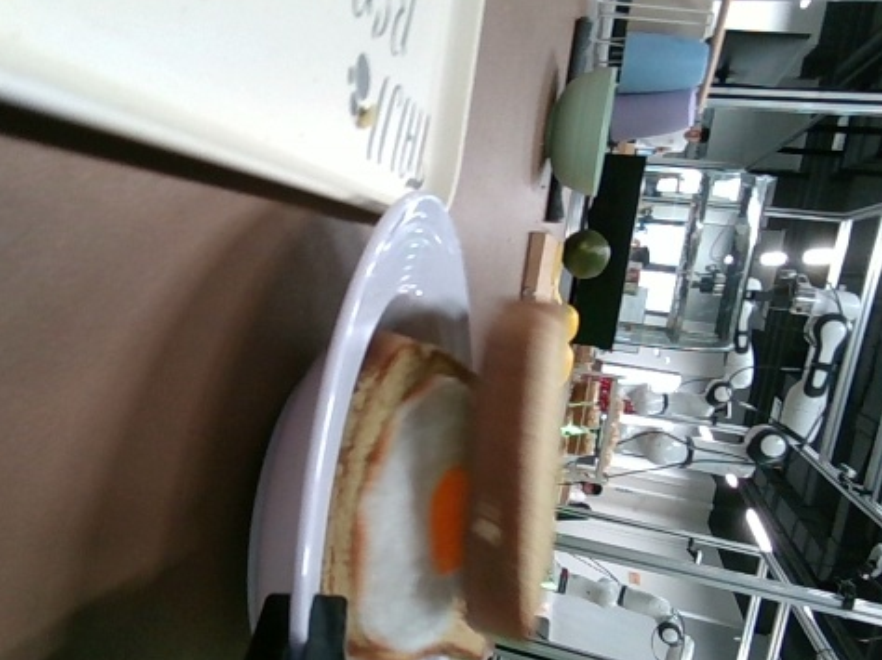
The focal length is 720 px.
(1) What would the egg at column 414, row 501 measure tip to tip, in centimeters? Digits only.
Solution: 8.0
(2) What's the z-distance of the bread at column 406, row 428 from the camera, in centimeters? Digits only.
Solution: 20.8
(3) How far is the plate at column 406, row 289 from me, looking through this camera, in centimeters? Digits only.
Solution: 21.8
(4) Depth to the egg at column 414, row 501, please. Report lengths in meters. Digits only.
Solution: 0.213
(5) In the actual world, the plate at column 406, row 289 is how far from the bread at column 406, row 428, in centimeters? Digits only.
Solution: 4.3
